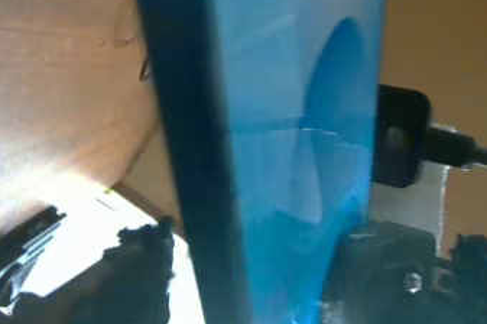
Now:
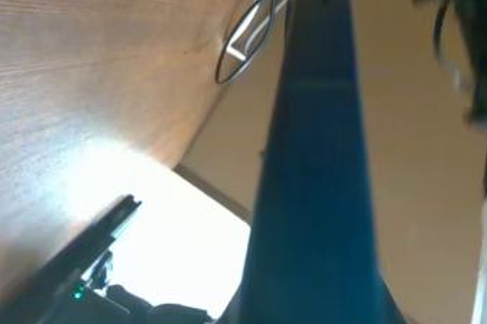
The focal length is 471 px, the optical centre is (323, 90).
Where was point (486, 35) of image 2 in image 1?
moved
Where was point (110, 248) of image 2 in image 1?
[19, 260]
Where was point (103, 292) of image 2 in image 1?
[8, 309]
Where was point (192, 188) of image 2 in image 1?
[139, 211]
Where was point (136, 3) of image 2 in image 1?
out of view
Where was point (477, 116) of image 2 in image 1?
moved
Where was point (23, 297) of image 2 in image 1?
out of view
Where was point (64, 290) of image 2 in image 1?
out of view
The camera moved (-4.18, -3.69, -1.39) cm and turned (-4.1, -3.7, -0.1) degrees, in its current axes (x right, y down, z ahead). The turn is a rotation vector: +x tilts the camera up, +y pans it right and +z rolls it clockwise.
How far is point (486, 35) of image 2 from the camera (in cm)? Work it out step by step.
In image 1: it moved, so can't triangulate
Estimated depth ≈ 35.6 cm
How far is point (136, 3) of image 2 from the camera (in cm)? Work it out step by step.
In image 1: out of view, so can't triangulate
Estimated depth ≈ 27.0 cm
